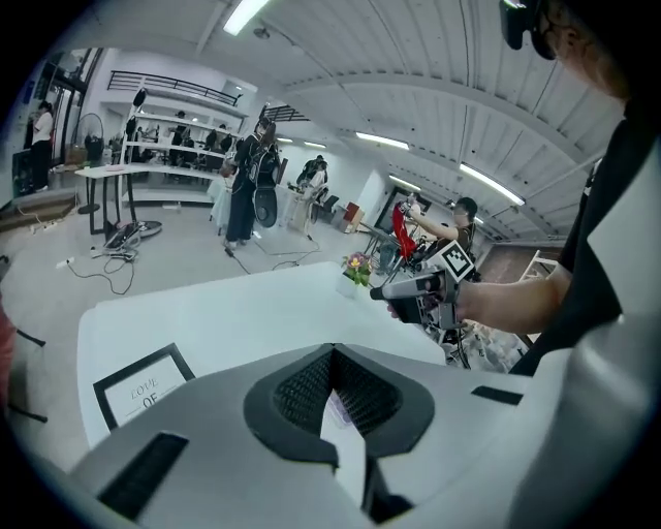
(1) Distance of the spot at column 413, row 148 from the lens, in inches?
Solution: 112.8 inches.
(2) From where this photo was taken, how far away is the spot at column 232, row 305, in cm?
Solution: 30.7 centimetres.
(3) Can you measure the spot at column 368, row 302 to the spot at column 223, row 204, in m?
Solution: 2.054 metres.
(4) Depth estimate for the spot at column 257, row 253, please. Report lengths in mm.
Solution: 2004 millimetres.
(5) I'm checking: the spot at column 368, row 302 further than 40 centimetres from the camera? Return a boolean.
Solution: True
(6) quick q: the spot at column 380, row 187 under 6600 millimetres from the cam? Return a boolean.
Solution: True
